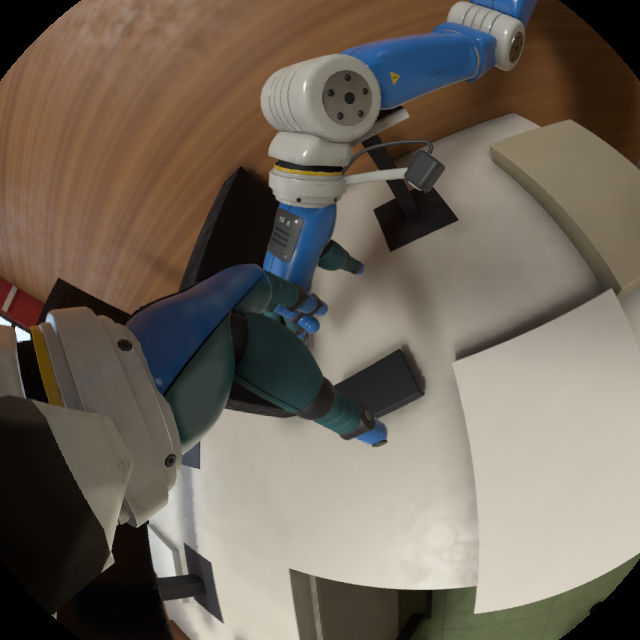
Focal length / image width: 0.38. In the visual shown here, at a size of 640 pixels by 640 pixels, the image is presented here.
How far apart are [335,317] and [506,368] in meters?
0.261

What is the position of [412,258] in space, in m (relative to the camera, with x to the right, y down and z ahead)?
(0.139, -0.093, 0.336)

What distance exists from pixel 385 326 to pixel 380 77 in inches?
11.35

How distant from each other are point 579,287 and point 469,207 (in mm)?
208

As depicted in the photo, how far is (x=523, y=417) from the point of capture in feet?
0.498

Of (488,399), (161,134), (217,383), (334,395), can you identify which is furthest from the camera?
(161,134)

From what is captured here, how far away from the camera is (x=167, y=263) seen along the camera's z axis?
66.5 cm

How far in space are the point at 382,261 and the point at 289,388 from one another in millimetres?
324

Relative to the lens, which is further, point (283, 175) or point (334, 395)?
point (283, 175)

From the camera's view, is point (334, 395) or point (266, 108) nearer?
point (334, 395)

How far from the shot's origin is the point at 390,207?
1.329 ft

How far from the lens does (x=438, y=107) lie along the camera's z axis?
0.326m

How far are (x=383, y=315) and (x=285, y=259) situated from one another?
0.615 ft

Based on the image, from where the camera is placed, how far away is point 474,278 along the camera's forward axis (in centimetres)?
26.5

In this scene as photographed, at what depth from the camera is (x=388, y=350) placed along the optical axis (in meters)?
0.307

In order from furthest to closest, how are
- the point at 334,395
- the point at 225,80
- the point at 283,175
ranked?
the point at 225,80 > the point at 283,175 > the point at 334,395

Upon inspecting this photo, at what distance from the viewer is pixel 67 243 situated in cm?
47.4

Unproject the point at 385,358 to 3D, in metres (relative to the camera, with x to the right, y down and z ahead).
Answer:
(0.078, 0.046, 0.277)

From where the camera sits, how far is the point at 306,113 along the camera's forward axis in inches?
4.25

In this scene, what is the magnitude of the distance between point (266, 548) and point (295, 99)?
1.822 ft

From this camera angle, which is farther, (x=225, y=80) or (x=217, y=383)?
(x=225, y=80)

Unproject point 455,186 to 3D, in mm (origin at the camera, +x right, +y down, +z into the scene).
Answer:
(237, -234, 330)

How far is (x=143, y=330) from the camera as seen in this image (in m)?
0.055
